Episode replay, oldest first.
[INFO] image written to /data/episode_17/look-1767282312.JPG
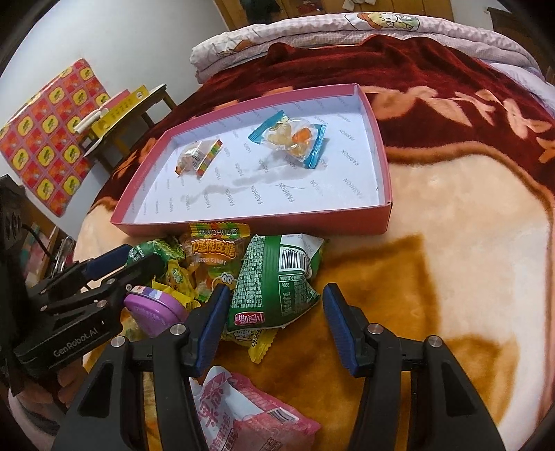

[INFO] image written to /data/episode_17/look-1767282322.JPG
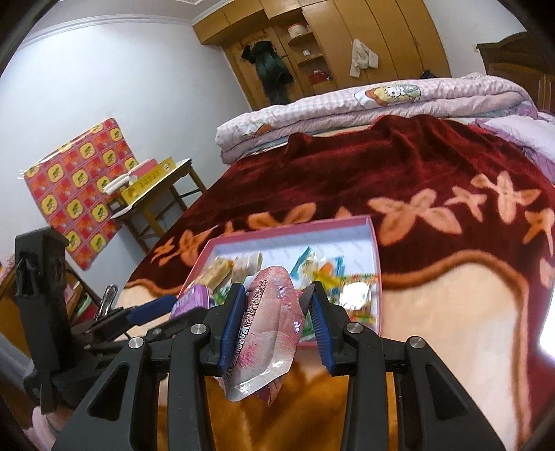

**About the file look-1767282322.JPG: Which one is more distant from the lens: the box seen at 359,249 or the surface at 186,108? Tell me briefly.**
The surface at 186,108 is further.

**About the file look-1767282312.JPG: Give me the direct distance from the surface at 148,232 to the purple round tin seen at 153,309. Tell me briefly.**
The distance is about 11.7 cm.

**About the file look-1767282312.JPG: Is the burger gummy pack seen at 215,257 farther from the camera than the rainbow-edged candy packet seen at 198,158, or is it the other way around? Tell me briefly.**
The rainbow-edged candy packet is deeper.

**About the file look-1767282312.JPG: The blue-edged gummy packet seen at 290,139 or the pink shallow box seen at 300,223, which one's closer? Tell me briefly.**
The pink shallow box is in front.

